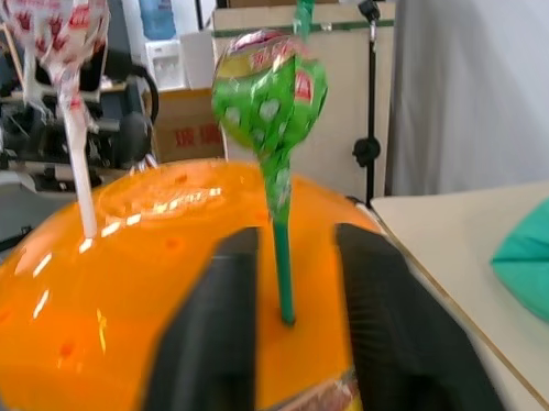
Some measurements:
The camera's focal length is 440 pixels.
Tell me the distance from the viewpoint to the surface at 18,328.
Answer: ~5.2in
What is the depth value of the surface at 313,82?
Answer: ~4.0in
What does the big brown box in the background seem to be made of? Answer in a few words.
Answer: It looks like cardboard.
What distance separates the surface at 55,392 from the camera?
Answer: ~4.8in
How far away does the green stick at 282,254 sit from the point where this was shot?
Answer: ~4.3in
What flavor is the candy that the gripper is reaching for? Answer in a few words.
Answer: Can't tell from the photo.
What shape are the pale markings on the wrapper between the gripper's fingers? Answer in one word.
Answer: Hearts
